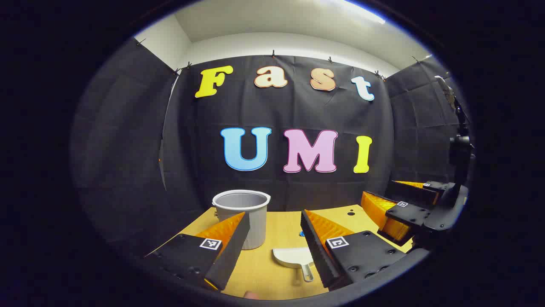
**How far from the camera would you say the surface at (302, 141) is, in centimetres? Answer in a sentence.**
The camera is separated from the surface at (302, 141) by 83.3 centimetres.

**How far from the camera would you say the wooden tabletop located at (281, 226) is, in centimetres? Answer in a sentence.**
The camera is separated from the wooden tabletop located at (281, 226) by 67.0 centimetres.

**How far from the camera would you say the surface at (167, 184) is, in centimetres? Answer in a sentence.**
The camera is separated from the surface at (167, 184) by 79.2 centimetres.

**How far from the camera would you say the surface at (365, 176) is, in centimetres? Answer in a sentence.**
The camera is separated from the surface at (365, 176) by 82.1 centimetres.

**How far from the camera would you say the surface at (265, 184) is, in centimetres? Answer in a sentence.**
The camera is separated from the surface at (265, 184) by 86.1 centimetres.

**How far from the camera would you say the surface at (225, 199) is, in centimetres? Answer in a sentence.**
The camera is separated from the surface at (225, 199) by 54.0 centimetres.

